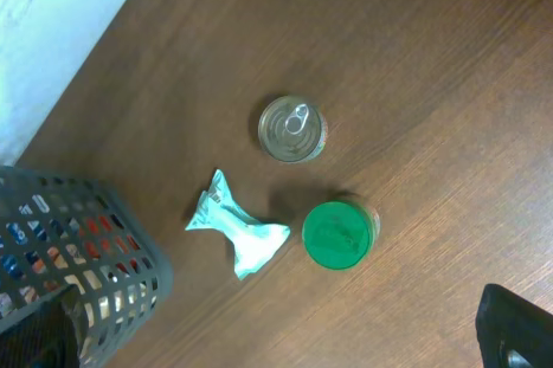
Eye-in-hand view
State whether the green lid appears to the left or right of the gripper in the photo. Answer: Right.
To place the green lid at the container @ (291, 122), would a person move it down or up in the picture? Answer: Up.
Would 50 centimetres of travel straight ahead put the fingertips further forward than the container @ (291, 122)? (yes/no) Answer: Yes.
